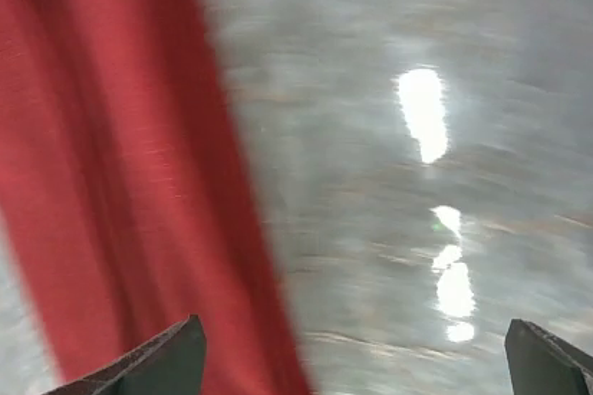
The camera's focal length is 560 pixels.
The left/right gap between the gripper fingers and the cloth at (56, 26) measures 12.1 cm left.
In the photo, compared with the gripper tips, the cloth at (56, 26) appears higher.
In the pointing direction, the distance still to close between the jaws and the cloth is 13.7 cm.
